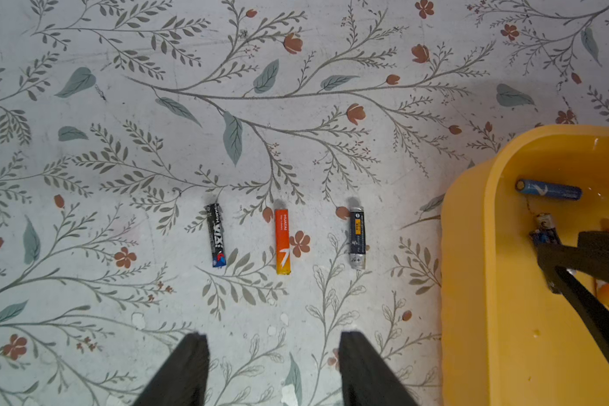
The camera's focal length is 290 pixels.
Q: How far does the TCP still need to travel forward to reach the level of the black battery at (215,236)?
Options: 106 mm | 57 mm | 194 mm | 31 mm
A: 106 mm
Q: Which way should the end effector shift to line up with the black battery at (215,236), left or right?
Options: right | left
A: left
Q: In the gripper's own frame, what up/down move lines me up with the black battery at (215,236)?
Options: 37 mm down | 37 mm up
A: 37 mm down
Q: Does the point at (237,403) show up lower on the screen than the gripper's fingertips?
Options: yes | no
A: yes
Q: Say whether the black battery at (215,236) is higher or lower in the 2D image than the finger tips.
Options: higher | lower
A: higher
